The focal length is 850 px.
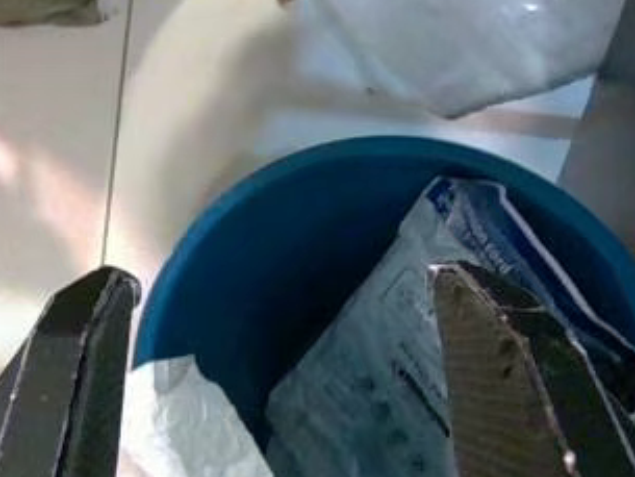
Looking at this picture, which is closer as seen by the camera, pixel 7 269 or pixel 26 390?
pixel 26 390

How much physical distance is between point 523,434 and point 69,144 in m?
0.880

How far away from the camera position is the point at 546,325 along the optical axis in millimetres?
93

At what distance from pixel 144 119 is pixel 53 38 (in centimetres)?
17.3

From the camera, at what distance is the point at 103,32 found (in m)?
0.959

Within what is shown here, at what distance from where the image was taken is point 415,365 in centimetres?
64.2

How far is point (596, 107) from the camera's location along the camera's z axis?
61.0cm

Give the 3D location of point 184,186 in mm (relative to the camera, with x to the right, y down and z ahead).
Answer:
(-140, -54, 873)

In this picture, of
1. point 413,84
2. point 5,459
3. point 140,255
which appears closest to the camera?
point 5,459

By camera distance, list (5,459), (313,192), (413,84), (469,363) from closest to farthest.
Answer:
(5,459), (469,363), (313,192), (413,84)

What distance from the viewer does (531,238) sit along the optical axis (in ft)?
1.696

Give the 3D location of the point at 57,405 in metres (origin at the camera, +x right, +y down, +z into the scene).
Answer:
(-0.024, 0.016, 0.077)

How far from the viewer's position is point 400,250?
0.603 metres

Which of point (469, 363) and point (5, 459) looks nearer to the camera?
point (5, 459)

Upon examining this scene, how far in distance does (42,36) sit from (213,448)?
634 millimetres

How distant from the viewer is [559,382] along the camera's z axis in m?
0.085

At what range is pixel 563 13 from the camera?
1.903 feet

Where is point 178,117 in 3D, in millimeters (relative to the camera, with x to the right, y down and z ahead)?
(-152, -131, 903)

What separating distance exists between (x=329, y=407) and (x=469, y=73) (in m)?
0.293

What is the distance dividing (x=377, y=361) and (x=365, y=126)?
294 mm

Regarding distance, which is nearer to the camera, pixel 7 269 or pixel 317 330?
pixel 317 330

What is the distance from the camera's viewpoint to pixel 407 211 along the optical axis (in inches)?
23.35

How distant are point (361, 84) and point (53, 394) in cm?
83.7
